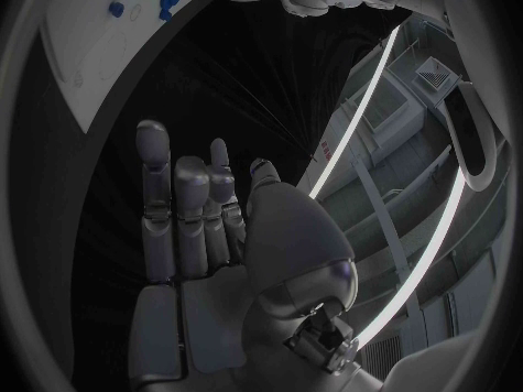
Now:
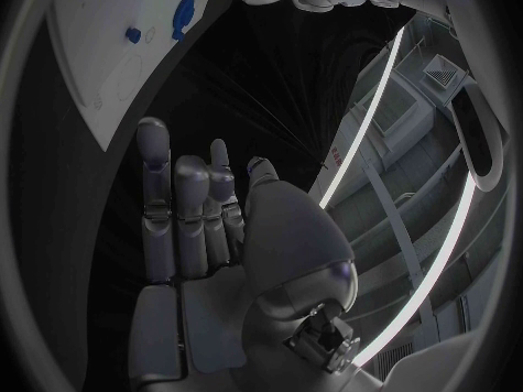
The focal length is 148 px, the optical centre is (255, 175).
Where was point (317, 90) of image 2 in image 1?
[308, 83]
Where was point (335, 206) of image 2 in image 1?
[323, 199]
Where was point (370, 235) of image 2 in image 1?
[358, 229]
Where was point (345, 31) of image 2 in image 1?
[339, 25]
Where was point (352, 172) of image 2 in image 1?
[341, 166]
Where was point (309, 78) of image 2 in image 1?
[301, 70]
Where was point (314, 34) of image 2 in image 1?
[307, 26]
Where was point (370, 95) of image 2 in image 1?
[361, 91]
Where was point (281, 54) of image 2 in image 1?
[273, 43]
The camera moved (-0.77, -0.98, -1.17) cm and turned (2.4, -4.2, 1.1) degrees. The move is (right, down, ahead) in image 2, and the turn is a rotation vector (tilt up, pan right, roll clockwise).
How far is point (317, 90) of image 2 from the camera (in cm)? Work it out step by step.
In image 1: (308, 83)
Lens distortion: too large to triangulate
Depth: about 98.9 cm
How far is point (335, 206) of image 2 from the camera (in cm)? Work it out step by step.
In image 1: (323, 199)
Lens distortion: too large to triangulate
Depth: about 236.0 cm
